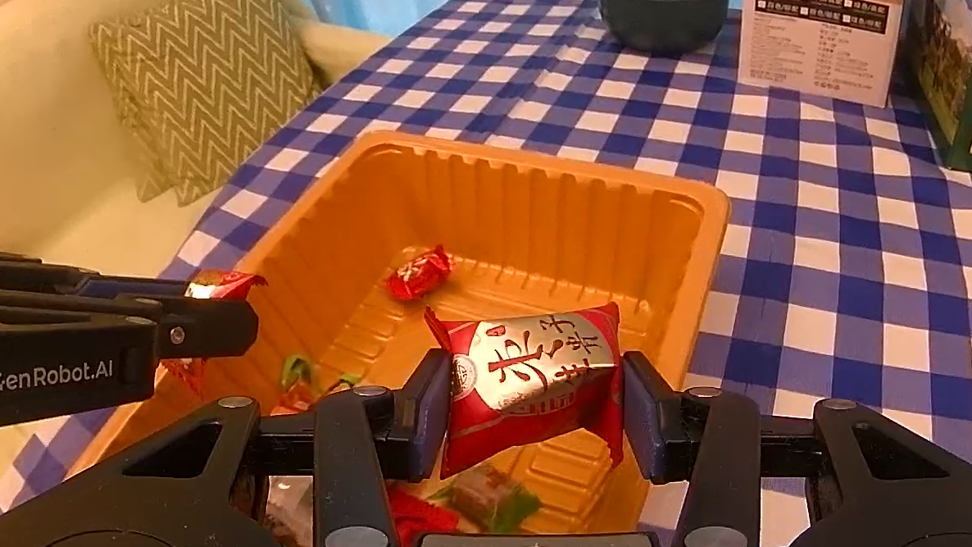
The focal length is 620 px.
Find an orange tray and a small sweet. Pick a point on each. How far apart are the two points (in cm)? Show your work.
Orange tray: pixel (538, 233), depth ≈ 33.0 cm
Small sweet: pixel (420, 274), depth ≈ 32.8 cm
Gap in the image plane ≈ 6.8 cm
Depth gap = 33.0 - 32.8 = 0.2 cm
Total distance = √(gap in the image plane² + depth gap²) = √(6.8² + 0.2²) = 6.8 cm
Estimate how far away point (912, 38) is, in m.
0.461
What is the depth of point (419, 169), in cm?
34.5
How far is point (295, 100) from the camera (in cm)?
112.6
